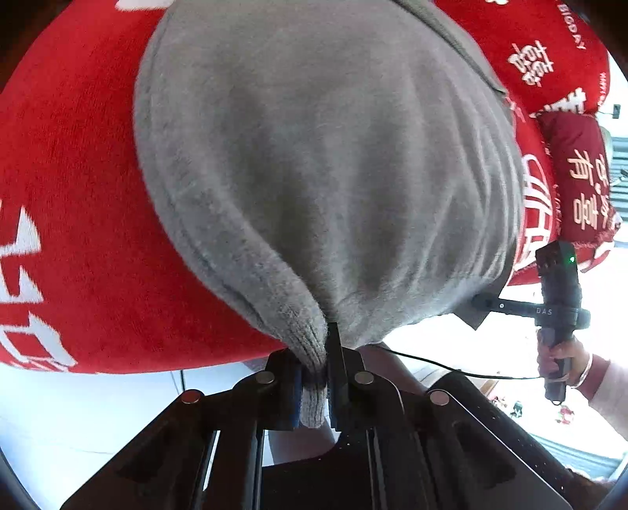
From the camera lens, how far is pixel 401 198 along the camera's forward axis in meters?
0.137

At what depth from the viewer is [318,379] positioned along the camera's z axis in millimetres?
105

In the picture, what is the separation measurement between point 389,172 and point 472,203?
9.2 centimetres

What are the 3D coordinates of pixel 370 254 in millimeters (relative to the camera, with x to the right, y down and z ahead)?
(33, -7, 144)

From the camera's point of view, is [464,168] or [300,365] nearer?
[300,365]

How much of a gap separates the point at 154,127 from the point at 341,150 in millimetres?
95

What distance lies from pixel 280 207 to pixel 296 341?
0.065 metres

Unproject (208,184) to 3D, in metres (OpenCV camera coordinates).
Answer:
(-0.046, -0.035, 0.092)

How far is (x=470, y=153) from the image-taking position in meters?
0.150

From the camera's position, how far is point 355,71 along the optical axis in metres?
0.103

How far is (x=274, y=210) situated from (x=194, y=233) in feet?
0.139

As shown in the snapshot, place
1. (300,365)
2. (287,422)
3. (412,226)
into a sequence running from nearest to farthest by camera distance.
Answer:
(287,422)
(300,365)
(412,226)

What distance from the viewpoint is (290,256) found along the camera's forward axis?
4.93 inches

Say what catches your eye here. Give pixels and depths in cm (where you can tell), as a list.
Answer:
- matching red cushion (577, 177)
- red woven blanket (79, 220)
- grey garment (314, 157): 11.4 cm

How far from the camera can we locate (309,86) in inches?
3.87

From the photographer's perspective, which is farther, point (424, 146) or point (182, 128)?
point (424, 146)

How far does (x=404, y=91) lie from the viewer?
0.118 metres

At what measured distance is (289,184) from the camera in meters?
0.114
